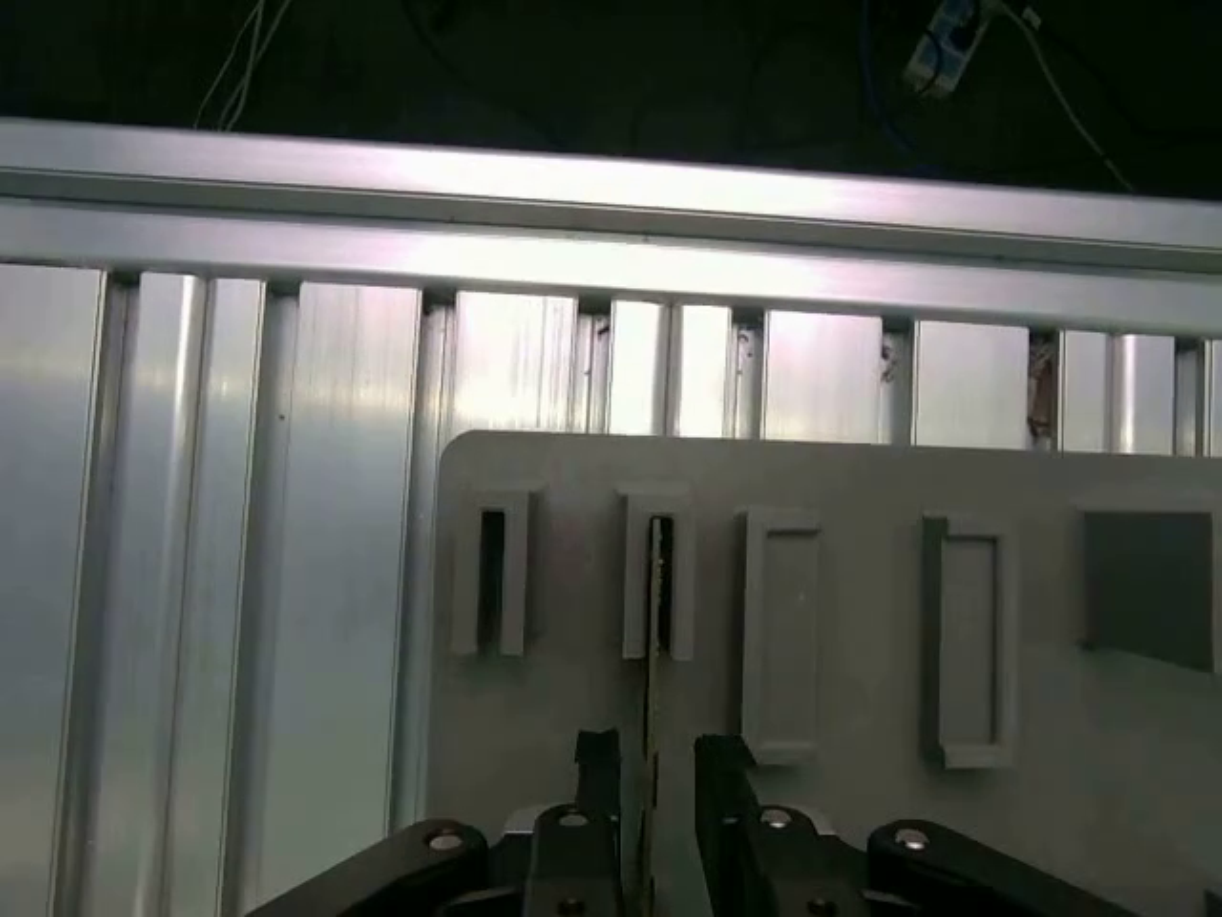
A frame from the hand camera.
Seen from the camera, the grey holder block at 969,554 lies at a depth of 18cm.
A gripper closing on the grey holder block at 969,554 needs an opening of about 2cm.
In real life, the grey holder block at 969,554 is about 6cm long.
